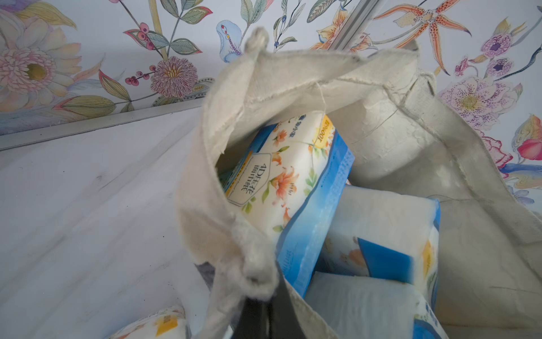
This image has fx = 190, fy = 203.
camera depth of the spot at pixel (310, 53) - 10.6 cm
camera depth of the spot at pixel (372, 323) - 13.0 cm
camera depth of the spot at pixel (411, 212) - 16.3 cm
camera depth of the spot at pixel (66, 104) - 28.3 cm
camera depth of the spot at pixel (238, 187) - 14.0 cm
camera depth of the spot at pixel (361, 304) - 14.2 cm
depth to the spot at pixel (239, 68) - 8.8 cm
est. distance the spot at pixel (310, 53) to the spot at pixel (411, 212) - 14.9 cm
